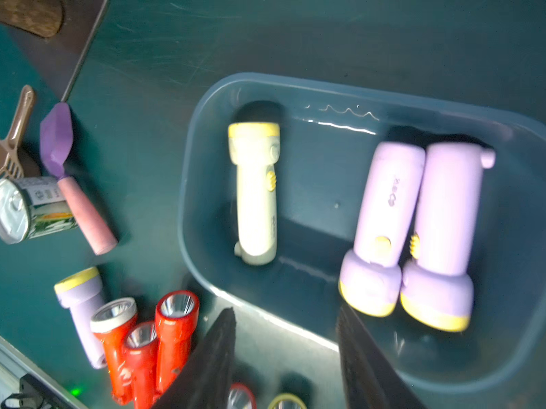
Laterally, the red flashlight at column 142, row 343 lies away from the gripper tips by 17.0 centimeters to the left.
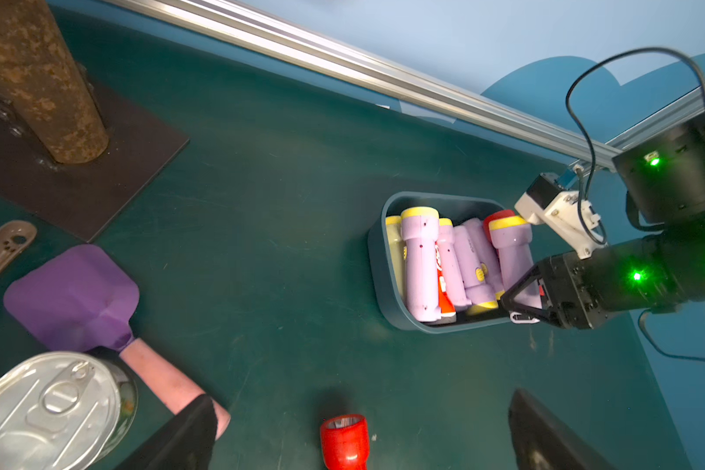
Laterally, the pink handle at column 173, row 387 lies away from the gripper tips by 15.4 centimeters to the left.
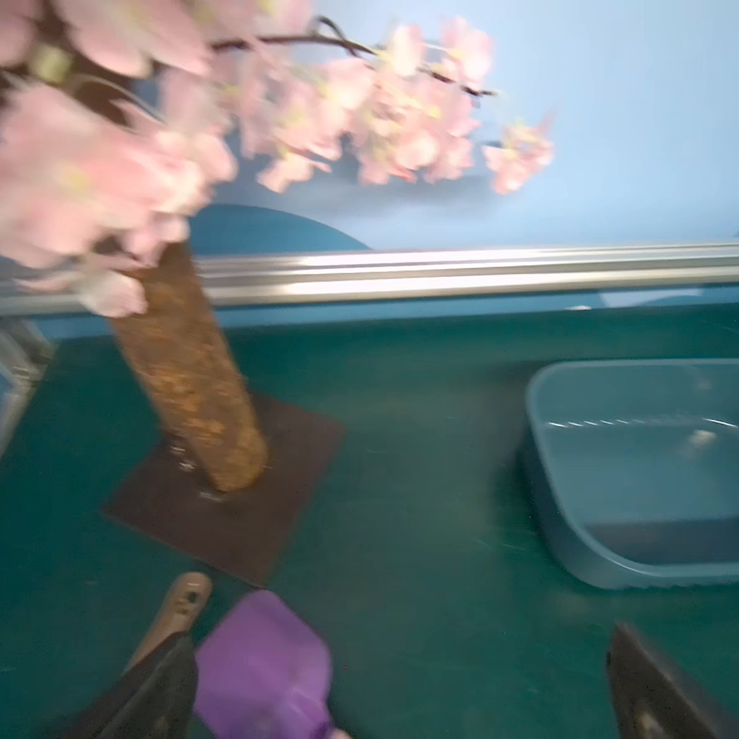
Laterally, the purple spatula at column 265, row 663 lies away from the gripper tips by 7.7 centimeters to the left.
